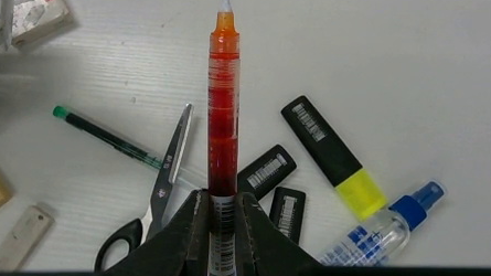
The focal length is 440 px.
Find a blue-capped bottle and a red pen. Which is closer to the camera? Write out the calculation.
Blue-capped bottle: at (383, 235), depth ≈ 30.7 cm
Red pen: at (223, 62), depth ≈ 13.1 cm
Compare the depths: 13.1 < 30.7
Closer: red pen
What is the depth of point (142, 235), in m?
0.329
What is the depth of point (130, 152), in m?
0.338
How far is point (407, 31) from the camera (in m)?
0.357
